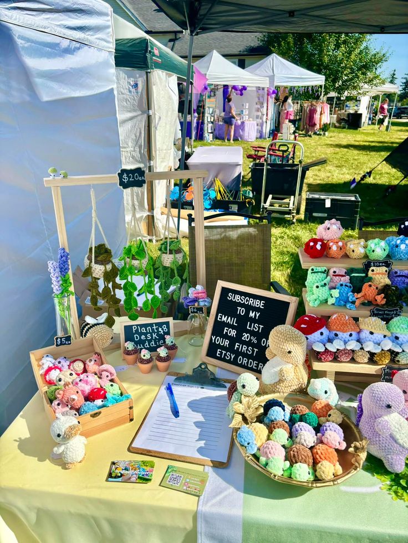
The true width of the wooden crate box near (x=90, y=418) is 25.5 cm.
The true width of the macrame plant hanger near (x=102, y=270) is 10.6 cm.
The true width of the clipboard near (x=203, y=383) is 23.5 cm.
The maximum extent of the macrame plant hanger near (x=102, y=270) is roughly 42.1 cm.
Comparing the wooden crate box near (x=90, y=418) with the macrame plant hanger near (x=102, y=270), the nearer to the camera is the wooden crate box.
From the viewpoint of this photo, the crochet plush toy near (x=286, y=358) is 136.1 cm away.
